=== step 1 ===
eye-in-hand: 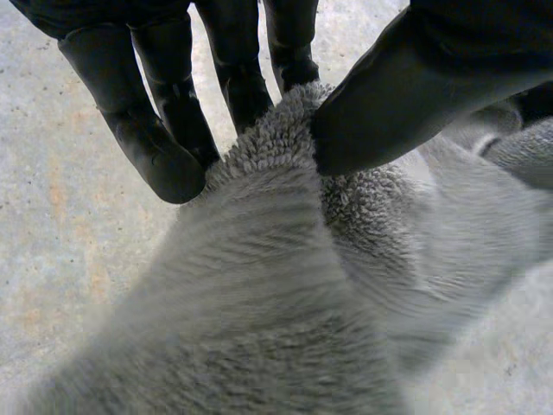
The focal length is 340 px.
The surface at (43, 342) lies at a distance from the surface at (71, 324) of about 4.0 centimeters.
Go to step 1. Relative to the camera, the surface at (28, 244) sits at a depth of 50.5 centimeters.
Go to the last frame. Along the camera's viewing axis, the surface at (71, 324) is 49.7 centimeters out.
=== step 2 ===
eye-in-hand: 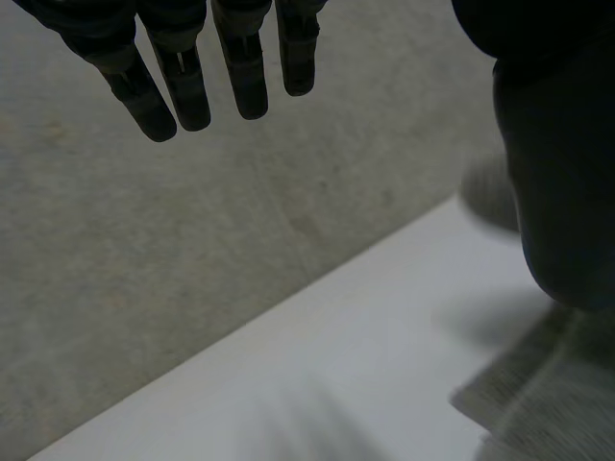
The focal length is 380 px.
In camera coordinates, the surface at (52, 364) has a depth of 57.0 centimeters.
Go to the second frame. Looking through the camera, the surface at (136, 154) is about 59.3 centimeters away.
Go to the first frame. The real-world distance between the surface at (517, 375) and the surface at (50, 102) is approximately 101.1 centimeters.
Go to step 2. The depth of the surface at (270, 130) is 66.4 centimeters.
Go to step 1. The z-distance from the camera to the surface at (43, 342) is 48.3 centimeters.
